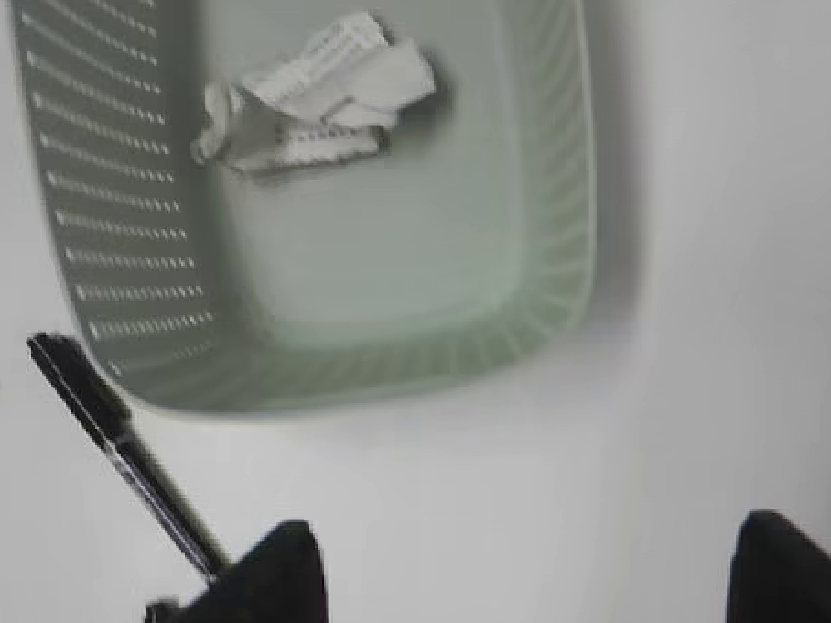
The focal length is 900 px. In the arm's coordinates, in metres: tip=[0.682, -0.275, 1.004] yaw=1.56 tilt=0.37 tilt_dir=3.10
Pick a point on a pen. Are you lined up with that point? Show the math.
Pen: pixel (105, 415)
Where the gripper would land: (514, 431)
Offset right in the image: about -0.150 m
Offset up in the image: about 0.007 m
Image right, in the arm's axes = (cos(yaw), sin(yaw)) = (cos(1.56), sin(1.56)) = (0.011, 1.000)
Image up, in the arm's axes = (-sin(yaw), cos(yaw)) = (-1.000, 0.011)
Move = offset right * image right + offset up * image up = -0.150 * (0.011, 1.000) + 0.007 * (-1.000, 0.011) = (-0.009, -0.150) m
Target = tip + move = (0.682, -0.275) + (-0.009, -0.150) = (0.673, -0.425) m
Length of the move = sqrt((-0.009)^2 + (-0.150)^2) = 0.150 m
Lined up (within 0.02 m)? 0.150 >= 0.02, so no
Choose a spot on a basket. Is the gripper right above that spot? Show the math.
Basket: pixel (414, 268)
Where the gripper would land: (514, 431)
Offset right in the image: about -0.038 m
Offset up in the image: about 0.062 m
Image right, in the arm's axes = (cos(yaw), sin(yaw)) = (cos(1.56), sin(1.56)) = (0.011, 1.000)
Image up, in the arm's axes = (-sin(yaw), cos(yaw)) = (-1.000, 0.011)
Move = offset right * image right + offset up * image up = -0.038 * (0.011, 1.000) + 0.062 * (-1.000, 0.011) = (-0.062, -0.037) m
Target = tip + move = (0.682, -0.275) + (-0.062, -0.037) = (0.620, -0.312) m
Length of the move = sqrt((-0.062)^2 + (-0.037)^2) = 0.072 m
Lined up (within 0.02 m)? 0.072 >= 0.02, so no
